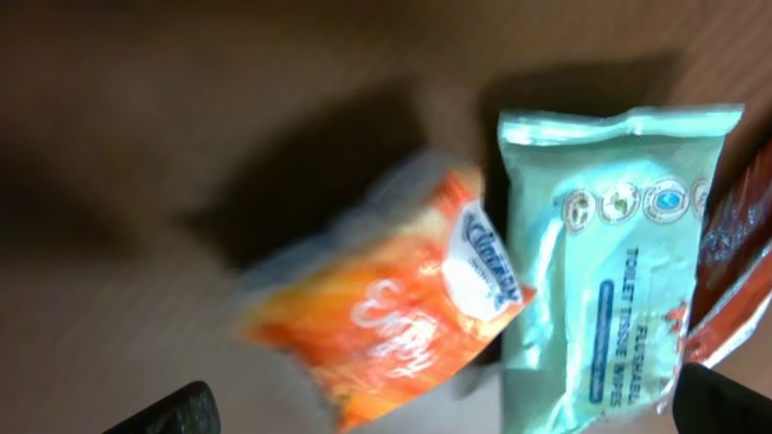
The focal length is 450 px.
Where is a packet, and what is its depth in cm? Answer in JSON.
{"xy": [611, 174], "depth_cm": 14.5}
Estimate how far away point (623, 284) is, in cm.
15.5
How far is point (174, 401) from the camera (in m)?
0.079
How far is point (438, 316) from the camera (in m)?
0.121
